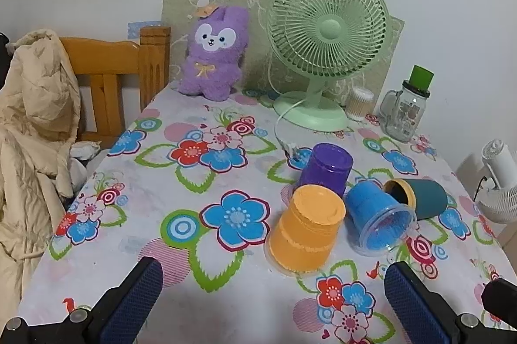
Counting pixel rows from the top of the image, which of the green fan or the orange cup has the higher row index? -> the orange cup
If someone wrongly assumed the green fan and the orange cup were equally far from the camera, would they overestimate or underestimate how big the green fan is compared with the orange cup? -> underestimate
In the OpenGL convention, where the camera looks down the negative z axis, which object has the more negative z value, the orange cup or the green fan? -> the green fan
